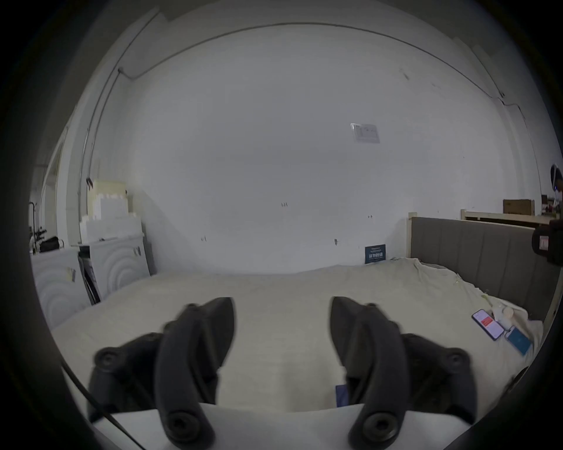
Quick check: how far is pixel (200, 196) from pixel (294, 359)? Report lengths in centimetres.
120.5cm.
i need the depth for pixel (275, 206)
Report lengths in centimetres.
113.5cm.
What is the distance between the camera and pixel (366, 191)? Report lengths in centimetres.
107.7cm.
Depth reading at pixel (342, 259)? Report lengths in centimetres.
112.7cm.
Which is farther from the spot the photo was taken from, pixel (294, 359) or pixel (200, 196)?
Pixel (200, 196).
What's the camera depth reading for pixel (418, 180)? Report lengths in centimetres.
102.6cm.
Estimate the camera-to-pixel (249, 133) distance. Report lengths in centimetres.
110.2cm.
